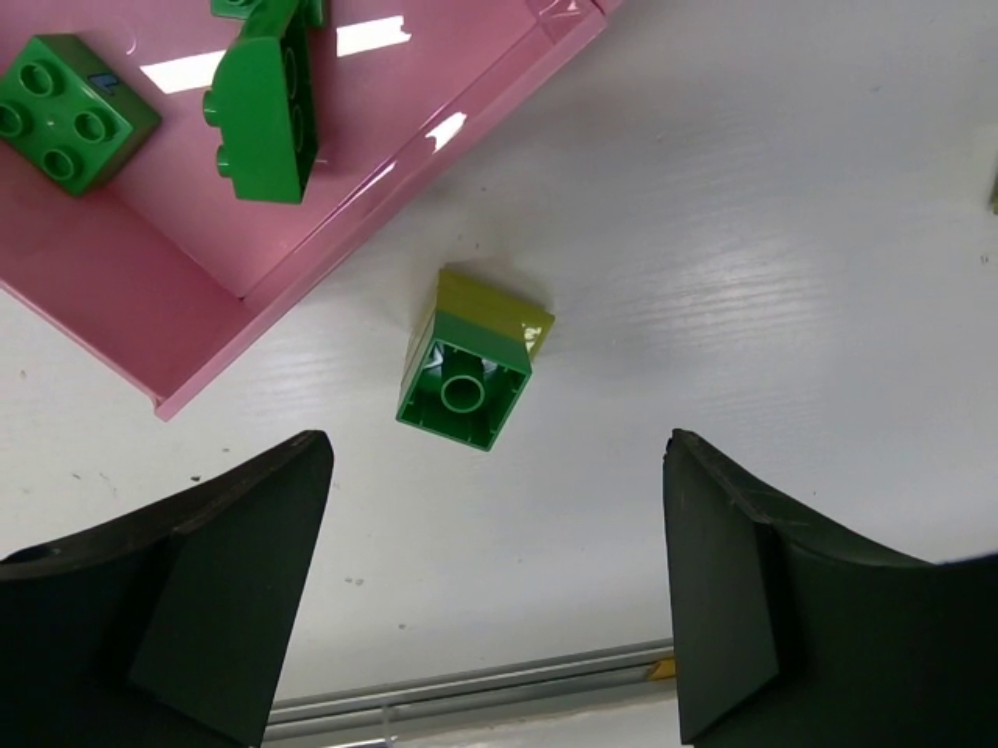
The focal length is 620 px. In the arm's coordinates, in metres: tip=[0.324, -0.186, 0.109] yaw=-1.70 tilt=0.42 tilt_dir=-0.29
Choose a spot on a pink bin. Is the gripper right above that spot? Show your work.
Pink bin: at (161, 271)
Going straight down, the gripper lands at: (470, 378)
Gap right in the picture ≈ -0.100 m
Gap up in the picture ≈ 0.023 m
Picture right, in the arm's axes = (cos(yaw), sin(yaw)) = (cos(-1.70), sin(-1.70)) = (-0.129, -0.992)
Picture up, in the arm's axes = (-sin(yaw), cos(yaw)) = (0.992, -0.129)
Move = gap right × picture right + gap up × picture up = -0.100 × (-0.129, -0.992) + 0.023 × (0.992, -0.129) = (0.036, 0.096) m
Target = tip + move = (0.324, -0.186) + (0.036, 0.096) = (0.360, -0.090) m
Distance to move = √(0.036² + 0.096²) = 0.103 m
Lined up (within 0.02 m)? 0.103 ≥ 0.02, so no
